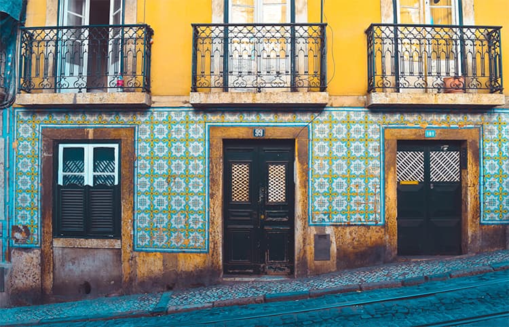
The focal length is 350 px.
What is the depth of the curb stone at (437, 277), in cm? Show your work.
Edge pixels: (427, 278), (449, 275)
True size ≈ 32.8 cm
Size in pixels = √((449 - 427)² + (278 - 275)²) = 22 px
Distance from the camera = focal length × true size / size in pixels = 350 × 32.8 / 22 = 521.8 cm
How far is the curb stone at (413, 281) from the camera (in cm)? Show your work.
Edge pixels: (402, 283), (425, 279)
True size ≈ 34.1 cm
Size in pixels = √((425 - 402)² + (283 - 279)²) = 23 px
Distance from the camera = focal length × true size / size in pixels = 350 × 34.1 / 23 = 518.9 cm
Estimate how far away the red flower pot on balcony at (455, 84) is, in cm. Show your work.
Edge pixels: (443, 84), (464, 84)
True size ≈ 35.2 cm
Size in pixels = 464 - 443 = 21 px
Distance from the camera = focal length × true size / size in pixels = 350 × 35.2 / 21 = 586.7 cm
